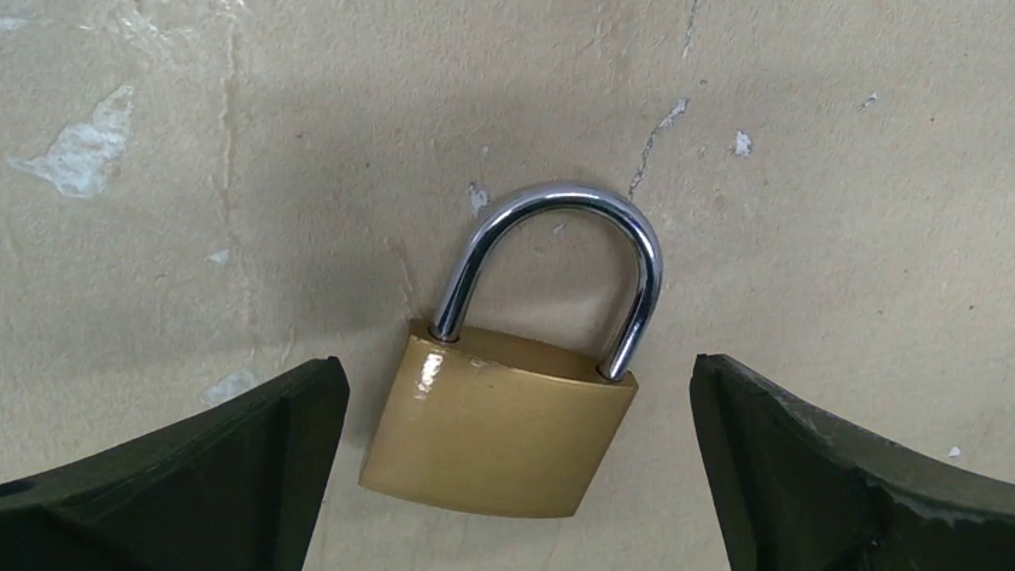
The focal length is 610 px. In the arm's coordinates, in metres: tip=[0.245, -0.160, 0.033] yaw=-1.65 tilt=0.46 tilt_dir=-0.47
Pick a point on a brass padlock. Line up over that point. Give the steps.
Brass padlock: pixel (507, 405)
Where the gripper would land: (509, 324)
Offset right in the image ≈ -0.003 m
Offset up in the image ≈ -0.016 m
Image right, in the arm's axes = (cos(yaw), sin(yaw)) = (cos(-1.65), sin(-1.65)) = (-0.079, -0.997)
Image up, in the arm's axes = (-sin(yaw), cos(yaw)) = (0.997, -0.079)
Move = offset right * image right + offset up * image up = -0.003 * (-0.079, -0.997) + (-0.016) * (0.997, -0.079) = (-0.016, 0.004) m
Target = tip + move = (0.245, -0.160) + (-0.016, 0.004) = (0.229, -0.156) m
Distance to move = sqrt((-0.016)^2 + 0.004^2) = 0.016 m
Lined up before the move (within 0.02 m)? 0.016 < 0.02, so yes
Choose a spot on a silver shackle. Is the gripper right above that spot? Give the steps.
Silver shackle: pixel (537, 199)
Where the gripper would land: (509, 324)
Offset right in the image ≈ 0.008 m
Offset up in the image ≈ 0.036 m
Image right, in the arm's axes = (cos(yaw), sin(yaw)) = (cos(-1.65), sin(-1.65)) = (-0.079, -0.997)
Image up, in the arm's axes = (-sin(yaw), cos(yaw)) = (0.997, -0.079)
Move = offset right * image right + offset up * image up = 0.008 * (-0.079, -0.997) + 0.036 * (0.997, -0.079) = (0.035, -0.011) m
Target = tip + move = (0.245, -0.160) + (0.035, -0.011) = (0.280, -0.171) m
Distance to move = sqrt(0.035^2 + (-0.011)^2) = 0.037 m
Lined up (within 0.02 m)? 0.037 >= 0.02, so no
